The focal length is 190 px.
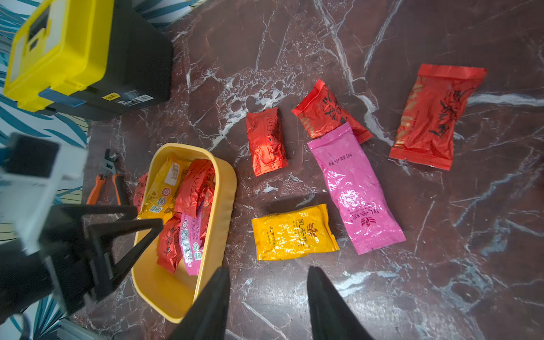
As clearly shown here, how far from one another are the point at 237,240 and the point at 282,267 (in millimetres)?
87

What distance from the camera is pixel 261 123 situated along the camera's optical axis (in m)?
0.297

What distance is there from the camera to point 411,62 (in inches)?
9.38

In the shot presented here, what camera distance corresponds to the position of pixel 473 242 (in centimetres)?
19.7

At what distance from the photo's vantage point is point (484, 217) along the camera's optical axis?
195 millimetres

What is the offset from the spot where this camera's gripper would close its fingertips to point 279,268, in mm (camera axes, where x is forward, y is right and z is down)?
(191, 19, 90)

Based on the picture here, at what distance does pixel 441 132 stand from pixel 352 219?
0.123 m

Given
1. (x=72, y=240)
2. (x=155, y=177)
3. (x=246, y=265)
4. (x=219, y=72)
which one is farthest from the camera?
(x=219, y=72)

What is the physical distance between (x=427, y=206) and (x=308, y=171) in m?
0.143

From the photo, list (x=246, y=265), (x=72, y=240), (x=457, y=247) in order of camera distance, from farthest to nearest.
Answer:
(x=246, y=265), (x=457, y=247), (x=72, y=240)

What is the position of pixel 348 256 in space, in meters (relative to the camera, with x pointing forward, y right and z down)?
(0.247, 0.105, 0.108)

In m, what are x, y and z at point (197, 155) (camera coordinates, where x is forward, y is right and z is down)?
(0.361, -0.130, -0.020)

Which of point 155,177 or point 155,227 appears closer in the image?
point 155,227

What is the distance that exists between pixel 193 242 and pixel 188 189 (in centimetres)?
8.1

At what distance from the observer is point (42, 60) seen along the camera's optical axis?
324 mm

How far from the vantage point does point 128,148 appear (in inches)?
19.84

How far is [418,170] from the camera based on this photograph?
0.224 meters

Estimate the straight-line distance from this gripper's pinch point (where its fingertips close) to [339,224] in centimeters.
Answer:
18.9

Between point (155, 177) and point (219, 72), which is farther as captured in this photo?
point (219, 72)

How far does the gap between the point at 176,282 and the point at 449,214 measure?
42.1 centimetres

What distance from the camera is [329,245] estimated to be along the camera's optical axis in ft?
0.776

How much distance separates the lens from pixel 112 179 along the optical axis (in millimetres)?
525

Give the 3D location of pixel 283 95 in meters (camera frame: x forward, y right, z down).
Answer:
(0.314, 0.028, -0.110)

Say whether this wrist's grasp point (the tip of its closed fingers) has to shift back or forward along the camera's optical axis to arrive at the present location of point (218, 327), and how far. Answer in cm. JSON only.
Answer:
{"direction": "back", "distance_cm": 1.8}

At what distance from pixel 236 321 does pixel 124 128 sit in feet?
1.715

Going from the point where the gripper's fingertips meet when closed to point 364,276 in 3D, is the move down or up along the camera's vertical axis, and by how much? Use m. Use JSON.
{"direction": "down", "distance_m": 0.076}

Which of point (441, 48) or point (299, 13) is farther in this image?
point (299, 13)
